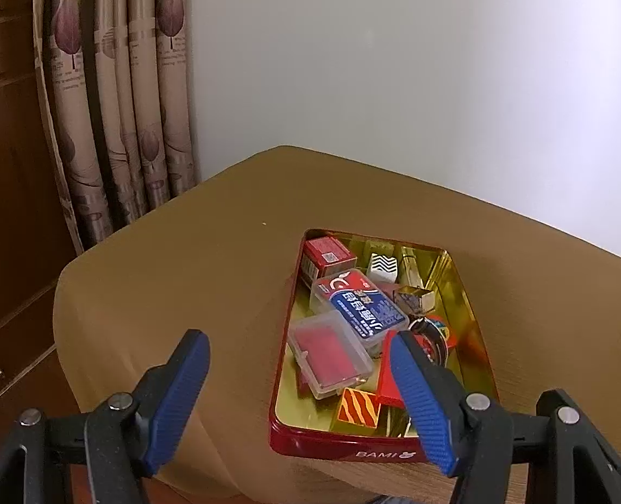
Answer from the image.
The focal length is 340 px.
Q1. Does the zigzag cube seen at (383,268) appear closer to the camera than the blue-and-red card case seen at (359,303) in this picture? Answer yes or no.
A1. no

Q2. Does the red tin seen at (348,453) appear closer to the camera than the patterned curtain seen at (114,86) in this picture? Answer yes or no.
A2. yes

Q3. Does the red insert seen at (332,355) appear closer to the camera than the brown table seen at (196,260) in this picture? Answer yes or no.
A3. yes

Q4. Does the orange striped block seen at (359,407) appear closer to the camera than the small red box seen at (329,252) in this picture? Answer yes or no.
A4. yes

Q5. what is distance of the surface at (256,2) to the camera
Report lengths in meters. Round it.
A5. 0.61

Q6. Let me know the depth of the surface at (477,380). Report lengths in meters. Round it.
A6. 0.25

